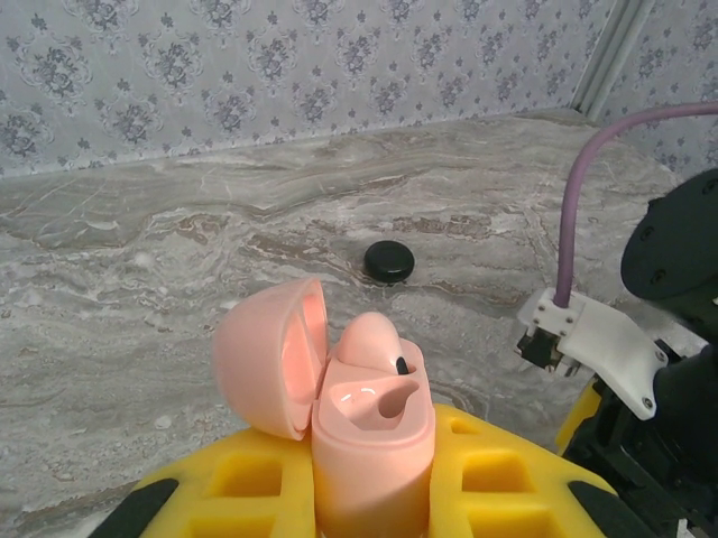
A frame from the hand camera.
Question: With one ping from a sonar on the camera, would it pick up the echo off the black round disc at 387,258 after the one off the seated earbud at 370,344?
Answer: yes

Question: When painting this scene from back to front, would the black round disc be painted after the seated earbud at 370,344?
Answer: no

